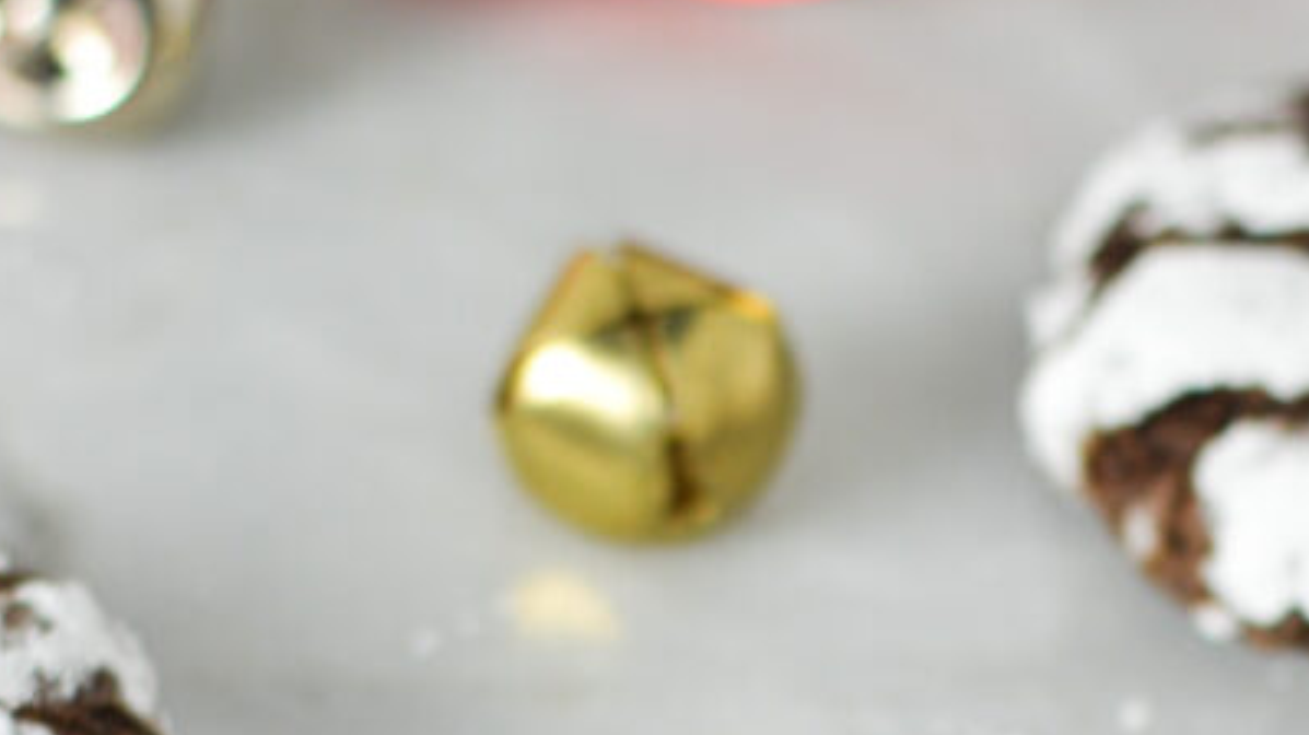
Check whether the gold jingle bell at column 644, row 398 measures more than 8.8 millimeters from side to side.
yes
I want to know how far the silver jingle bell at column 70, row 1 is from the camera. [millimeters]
382
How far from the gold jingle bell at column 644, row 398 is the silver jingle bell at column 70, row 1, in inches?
2.4
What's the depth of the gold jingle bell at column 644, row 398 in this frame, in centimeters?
35.5
